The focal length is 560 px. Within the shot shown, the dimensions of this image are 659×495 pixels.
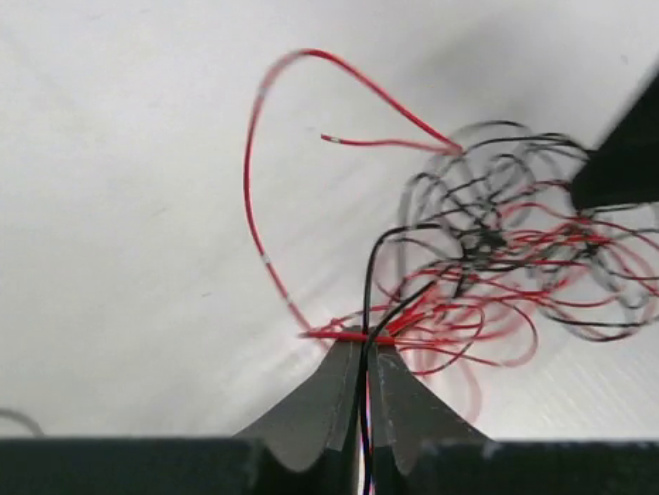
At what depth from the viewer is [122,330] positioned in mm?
233

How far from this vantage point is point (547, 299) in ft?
0.895

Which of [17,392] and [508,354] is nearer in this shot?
[17,392]

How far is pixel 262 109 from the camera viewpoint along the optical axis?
28.1 centimetres

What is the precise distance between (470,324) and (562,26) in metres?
0.206

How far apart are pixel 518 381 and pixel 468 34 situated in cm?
19.8

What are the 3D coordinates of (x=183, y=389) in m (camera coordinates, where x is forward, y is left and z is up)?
(0.228, 0.061, -0.059)

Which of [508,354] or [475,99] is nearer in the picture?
[508,354]

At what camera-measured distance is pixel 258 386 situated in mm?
234

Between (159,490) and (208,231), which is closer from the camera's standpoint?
(159,490)

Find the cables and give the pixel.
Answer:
[522, 255]

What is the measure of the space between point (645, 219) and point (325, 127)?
0.608 ft

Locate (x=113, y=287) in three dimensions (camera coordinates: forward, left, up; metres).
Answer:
(0.238, 0.092, -0.018)

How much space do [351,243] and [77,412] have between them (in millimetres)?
134

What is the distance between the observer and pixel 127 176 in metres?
0.257

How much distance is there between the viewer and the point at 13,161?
0.820 feet

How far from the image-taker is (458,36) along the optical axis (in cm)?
32.2

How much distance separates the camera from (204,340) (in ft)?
0.776
